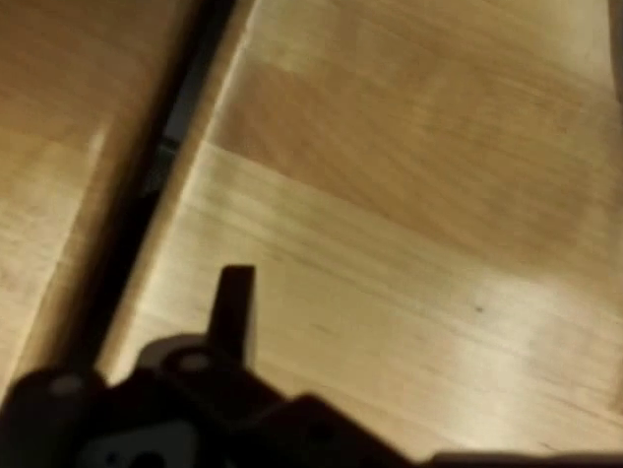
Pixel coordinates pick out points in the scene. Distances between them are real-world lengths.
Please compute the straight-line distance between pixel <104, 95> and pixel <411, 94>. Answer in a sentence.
The estimated distance from pixel <411, 94> to pixel <104, 95> is 8.6 cm.
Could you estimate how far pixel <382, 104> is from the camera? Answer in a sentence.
The distance from the camera to pixel <382, 104> is 20.2 cm.
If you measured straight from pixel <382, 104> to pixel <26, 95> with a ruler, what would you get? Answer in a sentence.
The vector from pixel <382, 104> to pixel <26, 95> has a length of 10.0 cm.
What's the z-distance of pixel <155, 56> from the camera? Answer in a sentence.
From the lens, pixel <155, 56> is about 20.2 cm away.
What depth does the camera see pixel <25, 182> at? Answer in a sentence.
The distance from the camera to pixel <25, 182> comes out to 20.9 cm.
